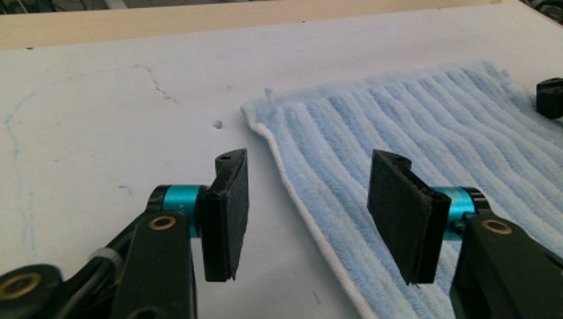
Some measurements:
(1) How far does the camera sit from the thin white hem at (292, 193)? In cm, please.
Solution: Maybe 15.0 cm.
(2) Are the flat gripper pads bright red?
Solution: No, they are black.
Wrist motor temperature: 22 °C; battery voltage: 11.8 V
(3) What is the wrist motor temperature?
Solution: 22 °C
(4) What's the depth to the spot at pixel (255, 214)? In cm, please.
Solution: Maybe 13.9 cm.
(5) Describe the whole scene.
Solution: A pale, marked work surface has a ribbed, light blue and white cloth lying on its right side. Two black gripper fingers with shiny blue-green parts reach in from the left and right in the foreground. A light wooden edge runs along the far side of the surface.
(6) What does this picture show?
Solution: It shows a black two-fingered gripper held open above a pale surface with a striped, light blue cloth on it.
